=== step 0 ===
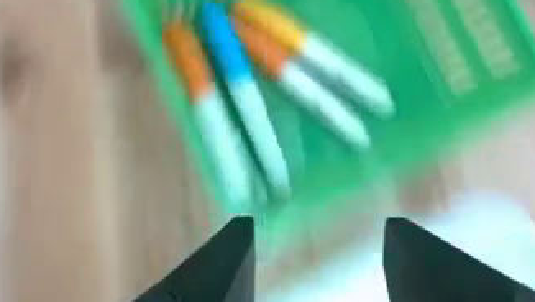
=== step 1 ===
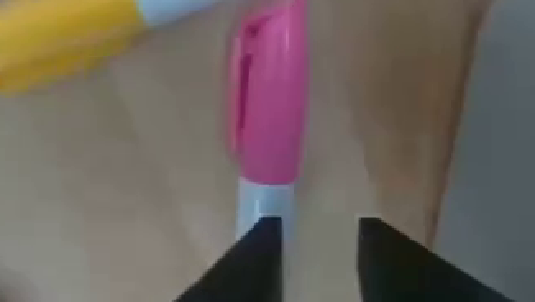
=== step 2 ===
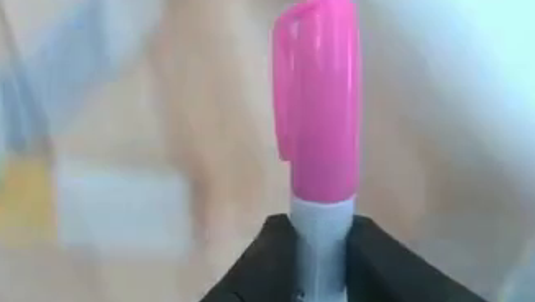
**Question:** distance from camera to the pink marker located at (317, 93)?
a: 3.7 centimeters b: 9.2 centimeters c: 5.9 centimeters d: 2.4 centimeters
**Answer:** b

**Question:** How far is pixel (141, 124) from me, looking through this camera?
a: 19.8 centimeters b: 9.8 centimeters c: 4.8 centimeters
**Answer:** a

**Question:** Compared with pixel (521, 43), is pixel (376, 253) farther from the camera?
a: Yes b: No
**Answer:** b

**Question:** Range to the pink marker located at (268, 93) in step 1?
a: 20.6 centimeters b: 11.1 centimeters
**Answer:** b

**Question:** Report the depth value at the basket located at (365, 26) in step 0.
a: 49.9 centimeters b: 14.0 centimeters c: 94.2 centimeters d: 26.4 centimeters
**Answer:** d

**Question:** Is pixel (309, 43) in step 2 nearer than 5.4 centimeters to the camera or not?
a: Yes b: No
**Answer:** b

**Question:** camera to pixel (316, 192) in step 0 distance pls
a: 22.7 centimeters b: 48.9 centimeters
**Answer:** a

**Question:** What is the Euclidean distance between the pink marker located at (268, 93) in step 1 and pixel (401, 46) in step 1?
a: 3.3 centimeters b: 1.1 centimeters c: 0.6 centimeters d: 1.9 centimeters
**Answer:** a

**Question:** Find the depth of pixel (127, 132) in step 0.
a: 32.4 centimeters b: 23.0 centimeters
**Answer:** b

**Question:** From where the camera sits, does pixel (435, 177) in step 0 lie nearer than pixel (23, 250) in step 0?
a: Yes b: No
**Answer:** b

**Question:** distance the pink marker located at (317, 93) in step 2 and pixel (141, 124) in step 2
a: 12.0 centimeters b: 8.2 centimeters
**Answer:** a

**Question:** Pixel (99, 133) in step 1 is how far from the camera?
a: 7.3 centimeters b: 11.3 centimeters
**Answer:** b

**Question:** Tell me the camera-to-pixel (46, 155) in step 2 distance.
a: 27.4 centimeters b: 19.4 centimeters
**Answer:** b

